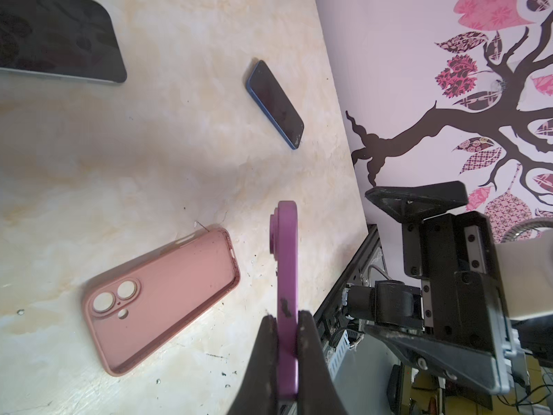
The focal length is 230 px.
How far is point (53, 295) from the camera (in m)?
0.174
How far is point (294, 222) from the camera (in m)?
0.090
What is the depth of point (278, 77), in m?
0.438
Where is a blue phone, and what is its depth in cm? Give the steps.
Pixel: (274, 104)
Edges: (251, 70), (300, 142)
Apparent size = sqrt((300 - 251)^2 + (142 - 70)^2) = 87 px
True size ≈ 14.7 cm
Depth = focal length * true size / apparent size = 230 * 14.7 / 87 = 38.9 cm
